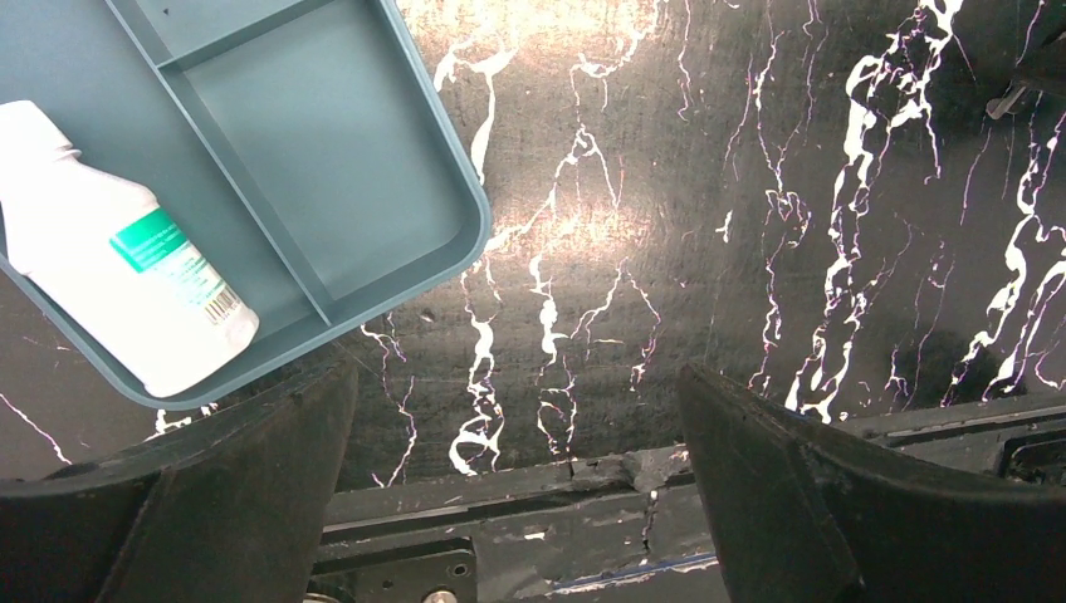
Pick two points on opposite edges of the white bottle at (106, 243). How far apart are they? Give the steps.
Actual size ≈ 4.6 cm
Opposite edges: (53, 301), (152, 194)
Size in the image = √((152 - 53)² + (301 - 194)²) = 146 px
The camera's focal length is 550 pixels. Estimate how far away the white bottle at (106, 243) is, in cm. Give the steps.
Distance = focal length · actual size / size in the image = 550 · 4.6 / 146 = 17.3 cm
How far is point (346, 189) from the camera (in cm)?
22.0
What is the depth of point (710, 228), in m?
0.27
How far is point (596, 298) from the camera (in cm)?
27.1
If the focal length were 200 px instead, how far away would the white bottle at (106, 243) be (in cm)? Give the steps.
Distance = focal length · actual size / size in the image = 200 · 4.6 / 146 = 6.3 cm
